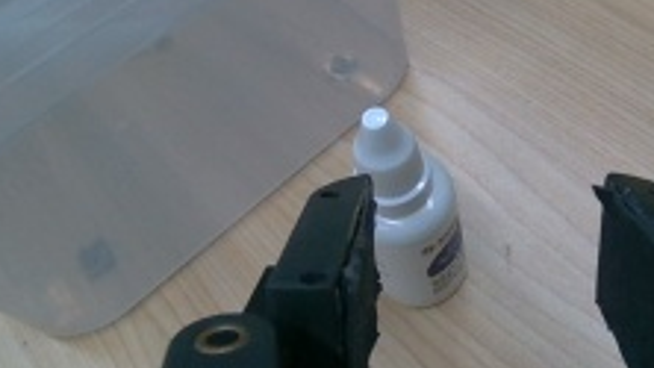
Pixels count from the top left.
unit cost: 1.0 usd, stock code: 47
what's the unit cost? 1.0 usd
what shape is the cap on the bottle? it's roughly a cone with a blunt, flat tip.
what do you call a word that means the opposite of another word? it's called an antonym.
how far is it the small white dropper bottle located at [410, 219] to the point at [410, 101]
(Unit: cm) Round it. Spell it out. Ten centimetres
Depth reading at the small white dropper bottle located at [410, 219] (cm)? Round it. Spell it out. Seventeen centimetres
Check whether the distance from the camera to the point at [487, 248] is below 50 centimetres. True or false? True
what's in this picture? a small white bottle stands on a light wooden surface between two black gripper fingers, next to a translucent plastic container.
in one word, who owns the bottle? unknown
